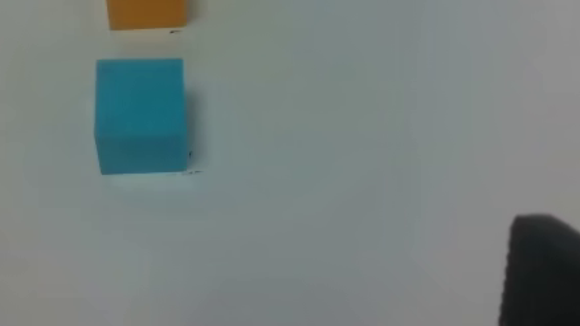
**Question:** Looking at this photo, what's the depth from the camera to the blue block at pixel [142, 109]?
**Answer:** Approximately 36.0 centimeters.

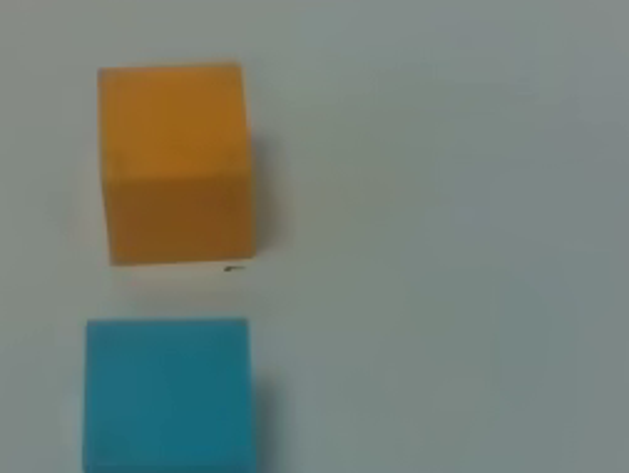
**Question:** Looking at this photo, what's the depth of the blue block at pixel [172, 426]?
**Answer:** Approximately 35.8 centimeters.

